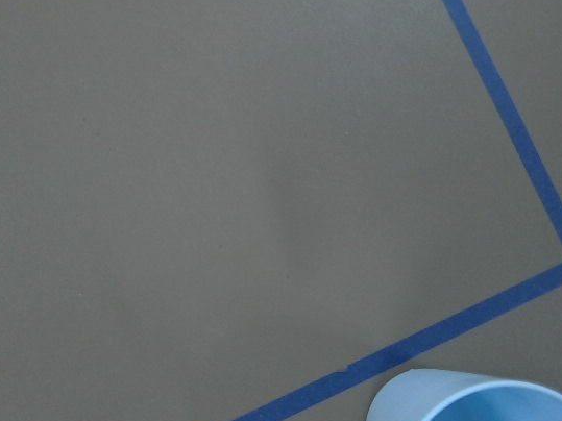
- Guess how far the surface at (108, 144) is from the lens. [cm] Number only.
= 24.4
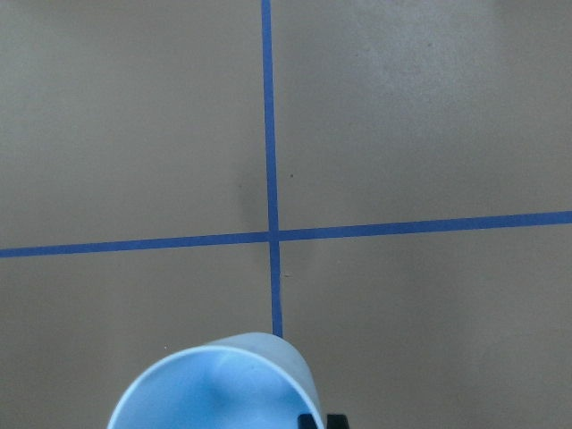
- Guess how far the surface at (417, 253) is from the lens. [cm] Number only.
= 36.3
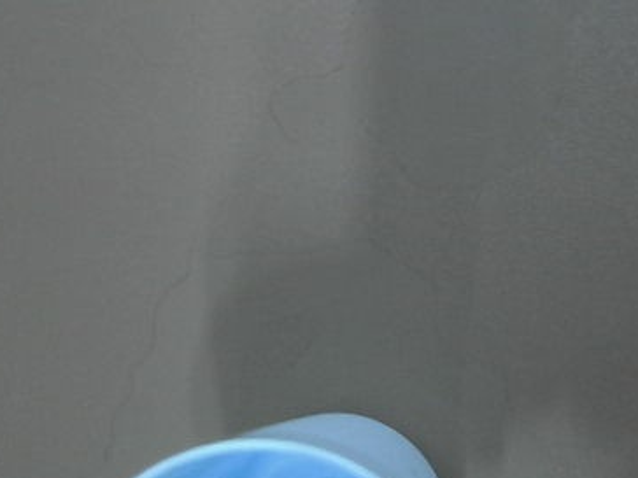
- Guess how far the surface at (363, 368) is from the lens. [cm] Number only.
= 22.0
